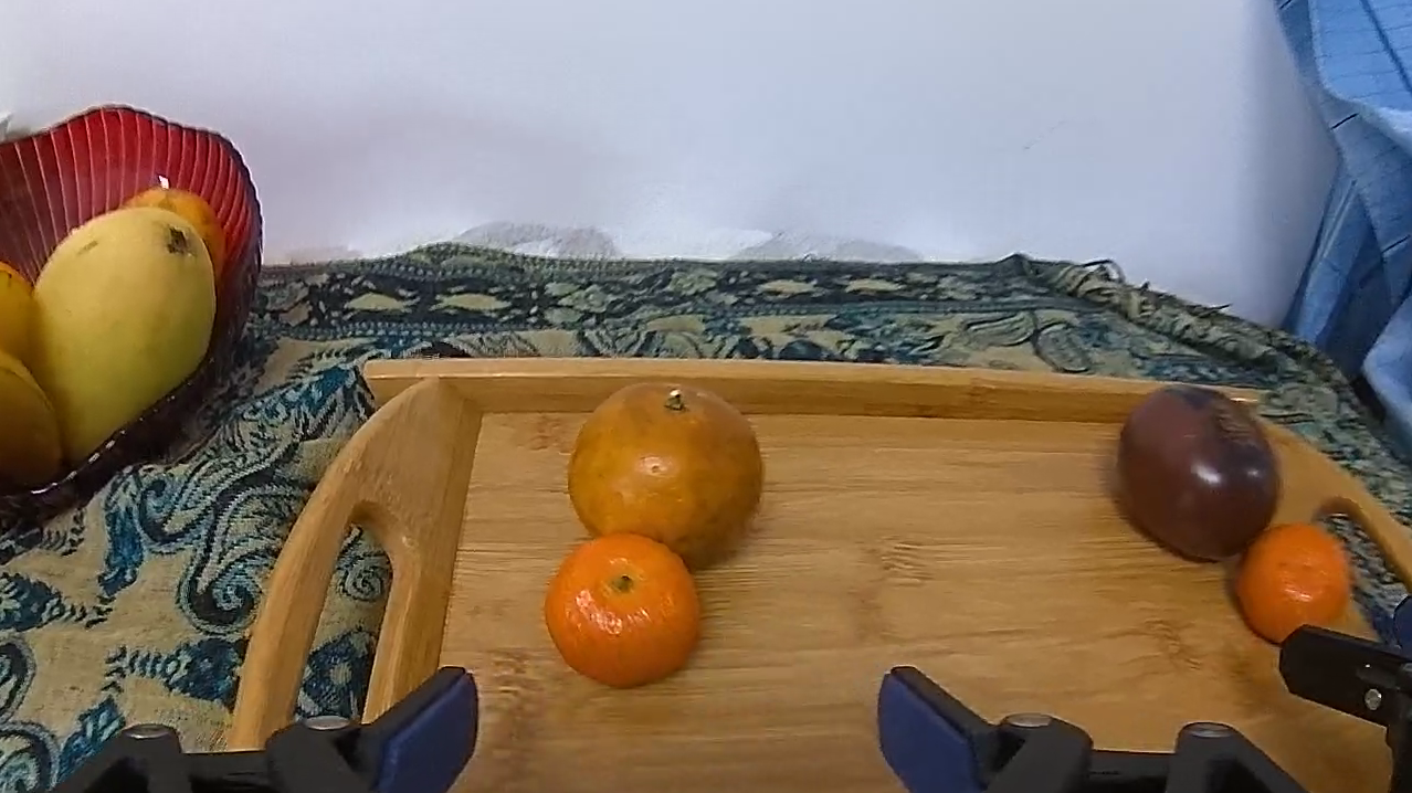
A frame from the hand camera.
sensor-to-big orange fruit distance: 20.7 centimetres
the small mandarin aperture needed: 3.6 centimetres
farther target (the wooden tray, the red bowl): The red bowl
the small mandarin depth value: 18.5 centimetres
